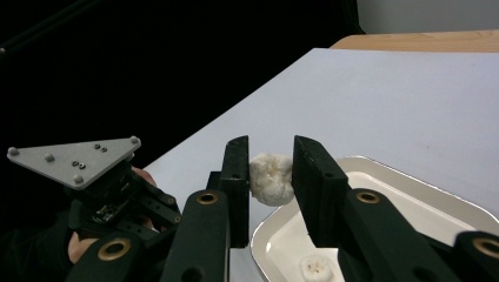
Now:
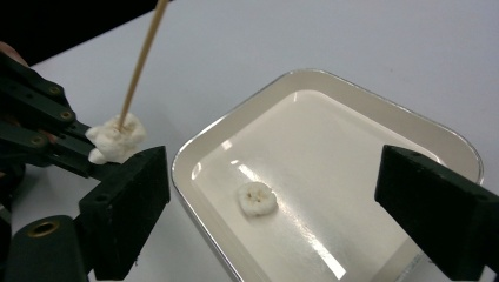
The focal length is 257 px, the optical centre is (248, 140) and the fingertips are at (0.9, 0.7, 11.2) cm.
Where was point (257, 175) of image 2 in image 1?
[315, 250]
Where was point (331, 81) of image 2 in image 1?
[371, 165]
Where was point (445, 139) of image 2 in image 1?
[476, 212]
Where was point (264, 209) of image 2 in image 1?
[321, 278]
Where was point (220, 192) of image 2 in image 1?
[287, 263]
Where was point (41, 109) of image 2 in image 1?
[164, 216]
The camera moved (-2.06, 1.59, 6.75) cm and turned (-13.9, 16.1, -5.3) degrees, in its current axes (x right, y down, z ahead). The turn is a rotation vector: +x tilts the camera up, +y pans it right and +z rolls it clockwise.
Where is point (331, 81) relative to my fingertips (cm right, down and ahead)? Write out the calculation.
Match in image 1: (371, 165)
Lens distortion: small
Corrected for the turn = (371, 165) rotated by (13.9, -16.1, 5.3) degrees = (291, 110)
Disparity in x = 291 - 331 = -40 px
Pixels from centre = 291 - 248 = 43 px
Depth = (focal length · move right - pixels from centre · move ahead) / disparity = (257 · (-2.06) - 43 · 6.75) / (-40) = (-529.42 - 290.25) / (-40) = -819.67 / (-40) = 20.5 cm
Right of the camera = (x - centre x) · depth / focal length = (331 - 248) · 20.5 / 257 = 6.6 cm
Down from the camera = (y - centre y) · depth / focal length = (81 - 140) · 20.5 / 257 = -4.7 cm
From the fingertips = (right, down, depth) - fingertips = (6.6, -4.7, 20.5) - (0.9, 0.7, 11.2) = (5.7, -5.4, 9.3) cm
Would the fingertips close on that exact spot? no
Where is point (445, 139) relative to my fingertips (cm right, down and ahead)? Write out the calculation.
Match in image 1: (476, 212)
Lens distortion: small
Corrected for the turn = (476, 212) rotated by (13.9, -16.1, 5.3) degrees = (361, 155)
Disparity in x = 361 - 445 = -84 px
Pixels from centre = 361 - 248 = 113 px
Depth = (focal length · move right - pixels from centre · move ahead) / disparity = (257 · (-2.06) - 113 · 6.75) / (-84) = (-529.42 - 762.75) / (-84) = -1292.17 / (-84) = 15.4 cm
Right of the camera = (x - centre x) · depth / focal length = (445 - 248) · 15.4 / 257 = 11.8 cm
Down from the camera = (y - centre y) · depth / focal length = (139 - 140) · 15.4 / 257 = -0.1 cm
From the fingertips = (right, down, depth) - fingertips = (11.8, -0.1, 15.4) - (0.9, 0.7, 11.2) = (10.9, -0.8, 4.2) cm
Would the fingertips close on that exact spot? no
